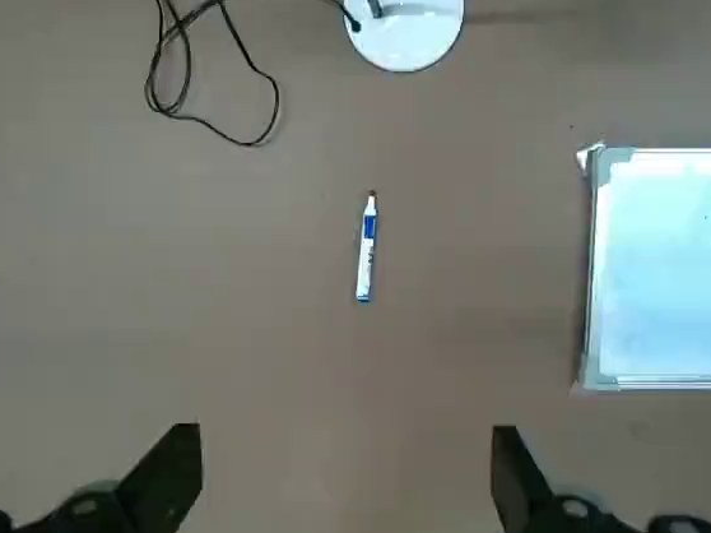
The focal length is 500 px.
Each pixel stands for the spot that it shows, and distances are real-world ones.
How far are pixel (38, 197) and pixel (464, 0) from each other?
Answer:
57.5 centimeters.
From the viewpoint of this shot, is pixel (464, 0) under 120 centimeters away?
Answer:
Yes.
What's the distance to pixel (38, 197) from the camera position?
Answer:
63.6 centimeters.
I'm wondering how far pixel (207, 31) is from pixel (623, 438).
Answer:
72.6 centimeters.
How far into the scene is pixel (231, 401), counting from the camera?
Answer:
64.7 centimeters.
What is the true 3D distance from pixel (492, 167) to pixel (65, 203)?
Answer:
53.3 centimeters.
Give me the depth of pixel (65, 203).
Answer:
63.4 centimeters.
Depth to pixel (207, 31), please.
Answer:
59.9 centimeters.
